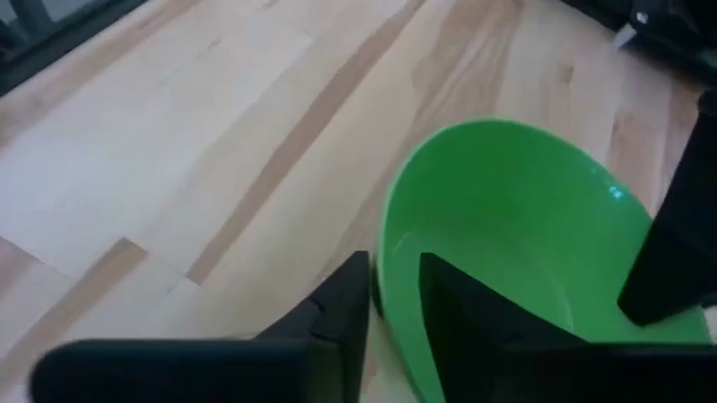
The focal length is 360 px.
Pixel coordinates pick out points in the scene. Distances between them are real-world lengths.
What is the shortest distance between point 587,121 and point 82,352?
31.3 cm

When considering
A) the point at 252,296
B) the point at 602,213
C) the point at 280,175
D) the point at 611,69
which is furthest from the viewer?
the point at 611,69

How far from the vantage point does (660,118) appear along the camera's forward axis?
0.29 m

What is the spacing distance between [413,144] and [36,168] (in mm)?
196

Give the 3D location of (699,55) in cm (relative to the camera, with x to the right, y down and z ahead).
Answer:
(29.3, -13.0, 31.1)

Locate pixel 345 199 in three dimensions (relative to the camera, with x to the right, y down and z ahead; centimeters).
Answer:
(-0.8, -0.3, 19.9)

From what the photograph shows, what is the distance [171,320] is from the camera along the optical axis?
15.7cm

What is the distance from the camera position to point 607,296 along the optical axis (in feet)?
0.47

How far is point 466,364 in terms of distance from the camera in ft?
0.23

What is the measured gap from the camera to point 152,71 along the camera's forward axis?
0.676ft

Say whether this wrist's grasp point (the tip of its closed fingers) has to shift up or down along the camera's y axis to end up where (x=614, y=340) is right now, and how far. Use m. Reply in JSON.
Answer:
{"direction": "down", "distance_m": 0.033}

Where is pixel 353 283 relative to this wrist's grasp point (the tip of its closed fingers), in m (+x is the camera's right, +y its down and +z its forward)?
(-0.012, -0.001, -0.027)

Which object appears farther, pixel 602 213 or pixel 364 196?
pixel 364 196

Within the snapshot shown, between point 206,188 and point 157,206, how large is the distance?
0.079 ft

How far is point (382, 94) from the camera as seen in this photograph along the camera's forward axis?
0.23 meters

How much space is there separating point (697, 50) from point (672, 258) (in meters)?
0.30

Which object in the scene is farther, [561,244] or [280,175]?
[280,175]

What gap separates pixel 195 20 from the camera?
8.95 inches

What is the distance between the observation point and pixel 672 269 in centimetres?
12.3

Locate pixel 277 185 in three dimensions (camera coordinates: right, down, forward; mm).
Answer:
(-45, -11, 194)

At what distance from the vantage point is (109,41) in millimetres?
208

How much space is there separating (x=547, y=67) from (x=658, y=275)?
208 millimetres

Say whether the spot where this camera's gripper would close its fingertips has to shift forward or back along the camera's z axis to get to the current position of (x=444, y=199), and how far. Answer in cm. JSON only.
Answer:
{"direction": "forward", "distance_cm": 4.4}

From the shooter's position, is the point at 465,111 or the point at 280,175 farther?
the point at 465,111

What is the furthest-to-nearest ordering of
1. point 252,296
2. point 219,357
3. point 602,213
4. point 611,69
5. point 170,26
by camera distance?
1. point 611,69
2. point 170,26
3. point 252,296
4. point 602,213
5. point 219,357

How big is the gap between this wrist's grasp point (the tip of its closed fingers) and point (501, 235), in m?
0.07
